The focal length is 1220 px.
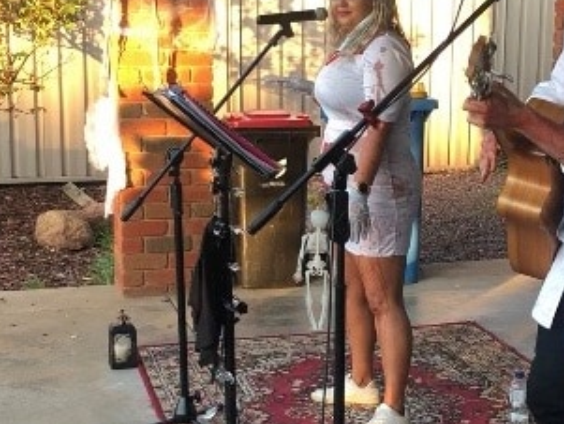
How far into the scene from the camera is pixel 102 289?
7.01 m

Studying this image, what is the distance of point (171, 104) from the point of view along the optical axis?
3589 mm

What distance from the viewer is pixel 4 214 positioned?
29.9ft

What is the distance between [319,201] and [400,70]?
3.33 m

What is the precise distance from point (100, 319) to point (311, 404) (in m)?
1.73

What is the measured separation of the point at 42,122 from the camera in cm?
998

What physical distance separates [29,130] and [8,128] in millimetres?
162

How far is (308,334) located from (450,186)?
16.1 feet

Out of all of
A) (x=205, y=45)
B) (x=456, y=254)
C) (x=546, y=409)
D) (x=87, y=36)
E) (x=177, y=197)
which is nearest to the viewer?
(x=546, y=409)

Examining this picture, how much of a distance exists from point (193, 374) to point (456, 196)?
206 inches

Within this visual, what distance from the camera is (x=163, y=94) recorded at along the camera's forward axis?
11.9 ft

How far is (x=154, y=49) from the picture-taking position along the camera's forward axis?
21.6 feet

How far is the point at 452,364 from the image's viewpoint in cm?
558

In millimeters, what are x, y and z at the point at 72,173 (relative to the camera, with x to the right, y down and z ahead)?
(-1713, -314, 10109)

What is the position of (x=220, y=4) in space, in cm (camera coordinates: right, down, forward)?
(-53, -179, 1060)

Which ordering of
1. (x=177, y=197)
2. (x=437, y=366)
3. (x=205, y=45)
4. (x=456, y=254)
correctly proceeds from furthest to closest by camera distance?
(x=456, y=254) → (x=205, y=45) → (x=437, y=366) → (x=177, y=197)

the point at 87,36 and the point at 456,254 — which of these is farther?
the point at 87,36

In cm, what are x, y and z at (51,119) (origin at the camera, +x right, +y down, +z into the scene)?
(-186, -75, 1000)

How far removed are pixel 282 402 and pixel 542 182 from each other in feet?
7.46

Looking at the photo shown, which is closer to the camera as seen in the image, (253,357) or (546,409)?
(546,409)

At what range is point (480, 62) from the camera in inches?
110

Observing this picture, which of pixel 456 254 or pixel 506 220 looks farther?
pixel 456 254

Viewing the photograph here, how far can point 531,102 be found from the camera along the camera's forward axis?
10.2ft
